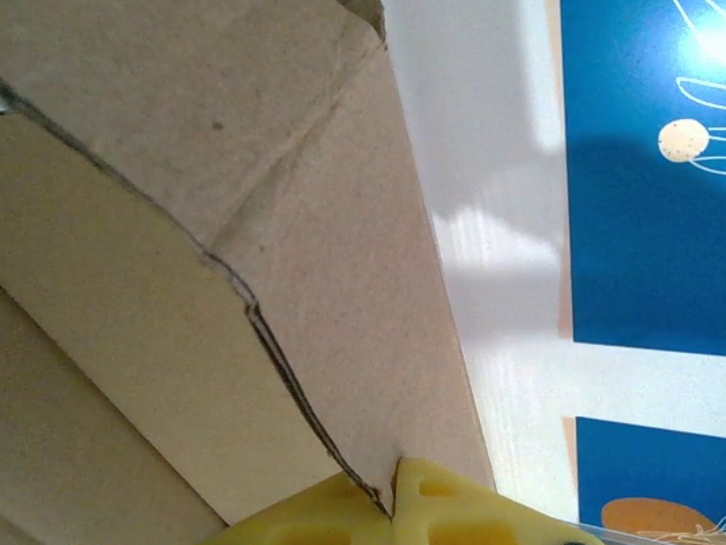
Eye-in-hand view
**Identify the one closer to the camera: point (418, 26) or point (340, 181).**
Point (340, 181).

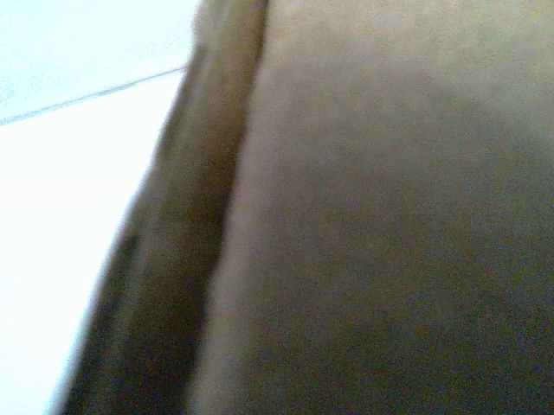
**Identify the one closer to the camera: point (123, 117) or point (96, 227).**
Point (96, 227).

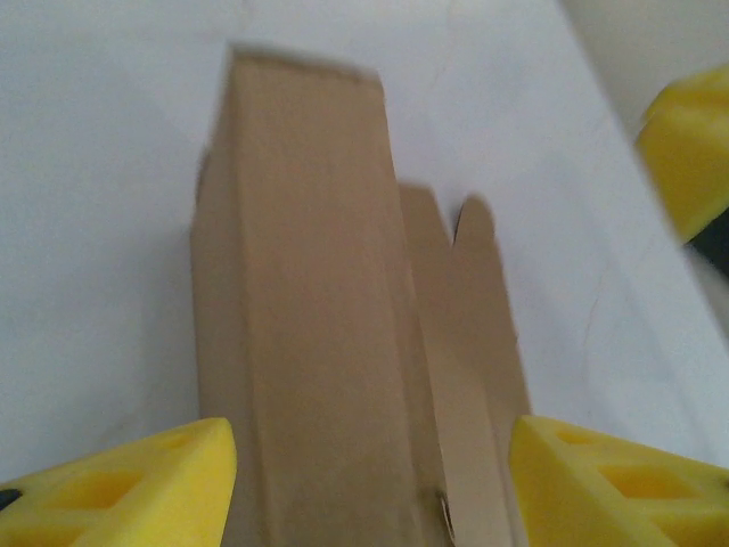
**Identify the one closer to the camera: point (354, 189) or point (597, 179).**
Point (354, 189).

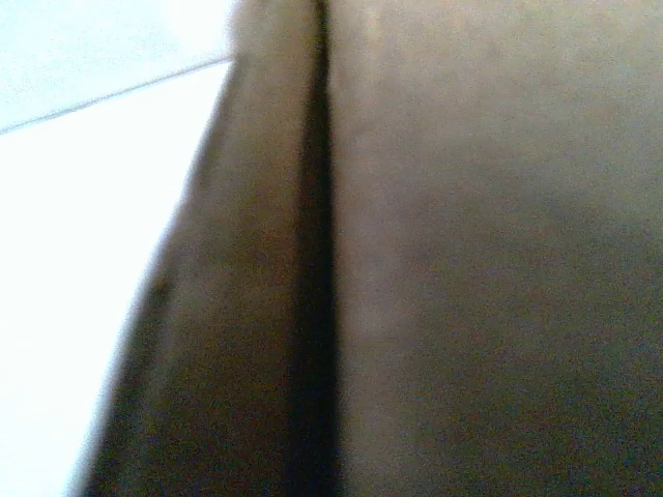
**Identify the one closer to the camera: point (133, 150) or point (156, 16).**
Point (133, 150).

